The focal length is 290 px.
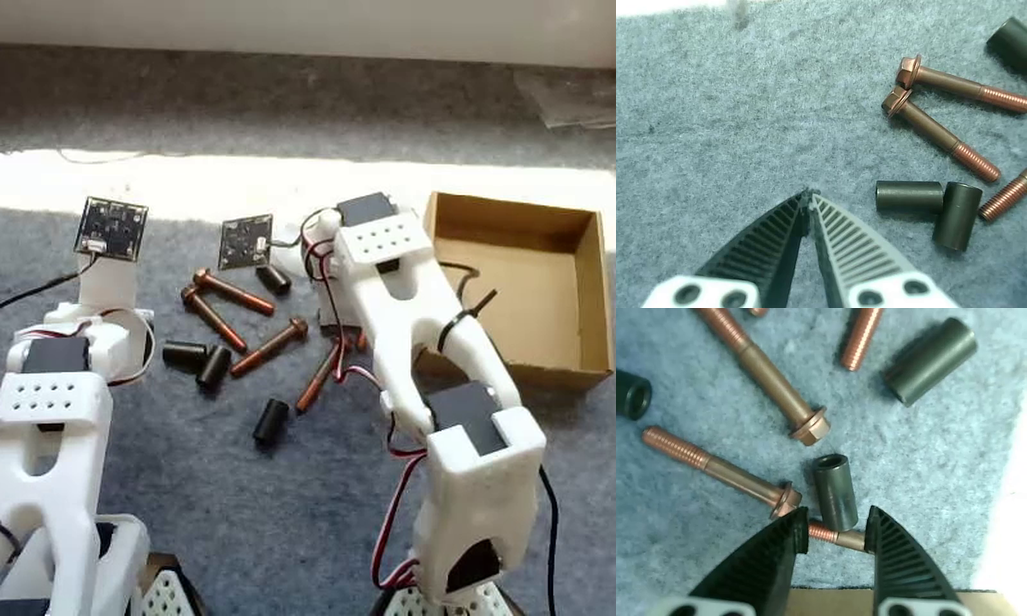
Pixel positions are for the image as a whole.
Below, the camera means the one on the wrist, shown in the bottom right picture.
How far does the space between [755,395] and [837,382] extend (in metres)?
0.037

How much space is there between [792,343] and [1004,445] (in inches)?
4.46

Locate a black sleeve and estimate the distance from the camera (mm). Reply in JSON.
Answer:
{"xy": [834, 491], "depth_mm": 131}

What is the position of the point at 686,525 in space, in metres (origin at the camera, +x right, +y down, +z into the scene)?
(-0.073, 0.033, 0.150)

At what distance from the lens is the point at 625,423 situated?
0.127 metres

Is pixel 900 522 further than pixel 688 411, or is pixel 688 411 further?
pixel 900 522

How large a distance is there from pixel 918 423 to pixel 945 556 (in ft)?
0.280

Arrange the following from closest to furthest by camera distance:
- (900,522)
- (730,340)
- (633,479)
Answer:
1. (730,340)
2. (633,479)
3. (900,522)

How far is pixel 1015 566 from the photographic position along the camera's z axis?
0.584 ft

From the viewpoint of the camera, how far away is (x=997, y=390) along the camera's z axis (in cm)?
13.3

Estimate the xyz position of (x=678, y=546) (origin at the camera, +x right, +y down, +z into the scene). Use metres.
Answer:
(-0.080, 0.044, 0.154)

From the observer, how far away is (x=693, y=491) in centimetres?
14.3

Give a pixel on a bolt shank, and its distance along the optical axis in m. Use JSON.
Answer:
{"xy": [837, 535], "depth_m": 0.151}

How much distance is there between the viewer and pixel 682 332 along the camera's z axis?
0.115 metres

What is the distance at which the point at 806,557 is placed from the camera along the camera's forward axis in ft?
0.536

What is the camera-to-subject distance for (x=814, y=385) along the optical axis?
12.7 centimetres

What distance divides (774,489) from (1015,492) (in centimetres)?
12.8

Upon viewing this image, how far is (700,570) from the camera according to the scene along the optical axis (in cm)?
16.2

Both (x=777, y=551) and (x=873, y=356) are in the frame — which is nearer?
(x=777, y=551)
